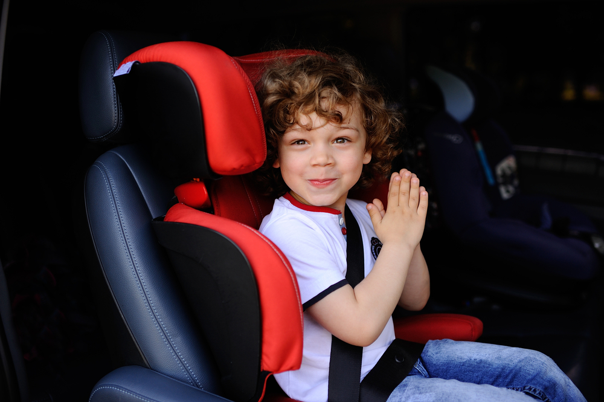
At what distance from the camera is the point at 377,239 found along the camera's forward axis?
115 cm

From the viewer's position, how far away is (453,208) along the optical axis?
6.12ft

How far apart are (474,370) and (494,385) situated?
0.05 meters

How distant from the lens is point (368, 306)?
87 cm

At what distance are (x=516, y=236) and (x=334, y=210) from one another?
42.2 inches

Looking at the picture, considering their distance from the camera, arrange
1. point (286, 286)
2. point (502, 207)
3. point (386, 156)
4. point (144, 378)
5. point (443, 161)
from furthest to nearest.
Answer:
1. point (502, 207)
2. point (443, 161)
3. point (386, 156)
4. point (144, 378)
5. point (286, 286)

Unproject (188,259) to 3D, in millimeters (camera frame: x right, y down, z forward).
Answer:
(-225, 115, 888)

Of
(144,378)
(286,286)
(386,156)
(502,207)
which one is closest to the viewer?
(286,286)

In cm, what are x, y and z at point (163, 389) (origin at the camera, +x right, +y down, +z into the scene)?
(-27, 37, 87)

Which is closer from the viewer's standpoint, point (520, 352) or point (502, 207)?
point (520, 352)

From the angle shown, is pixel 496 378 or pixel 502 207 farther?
pixel 502 207

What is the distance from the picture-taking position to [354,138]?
1.01 meters

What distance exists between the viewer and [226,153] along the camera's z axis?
2.66ft

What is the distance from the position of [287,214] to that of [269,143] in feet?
0.57

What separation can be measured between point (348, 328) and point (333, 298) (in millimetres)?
64

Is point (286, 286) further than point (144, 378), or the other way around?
point (144, 378)

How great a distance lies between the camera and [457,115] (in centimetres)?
205

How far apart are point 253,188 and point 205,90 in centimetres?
36

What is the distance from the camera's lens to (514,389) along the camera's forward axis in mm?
981

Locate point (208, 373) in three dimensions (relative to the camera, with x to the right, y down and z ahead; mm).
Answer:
(-195, 361, 938)

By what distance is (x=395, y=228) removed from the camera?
985 millimetres

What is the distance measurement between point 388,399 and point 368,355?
0.34 feet

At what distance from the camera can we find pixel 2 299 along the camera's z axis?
1018mm
